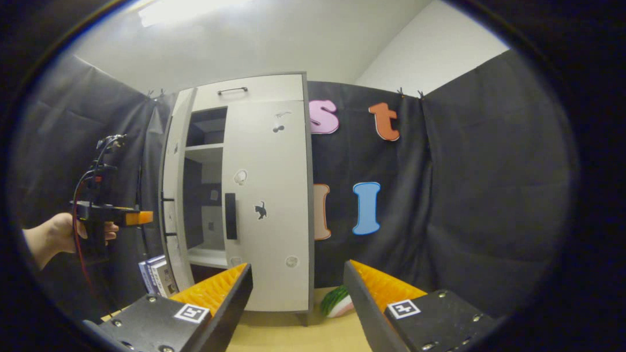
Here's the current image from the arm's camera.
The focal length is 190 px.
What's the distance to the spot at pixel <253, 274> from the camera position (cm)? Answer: Depth: 49.1 centimeters.
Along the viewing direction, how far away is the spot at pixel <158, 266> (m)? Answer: 0.466 meters, roughly.
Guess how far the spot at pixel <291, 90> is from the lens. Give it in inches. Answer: Somewhere near 24.5 inches.
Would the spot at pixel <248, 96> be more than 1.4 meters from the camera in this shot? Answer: No
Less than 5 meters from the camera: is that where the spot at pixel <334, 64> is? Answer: Yes
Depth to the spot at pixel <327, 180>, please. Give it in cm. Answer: Estimated at 96.1 centimeters.
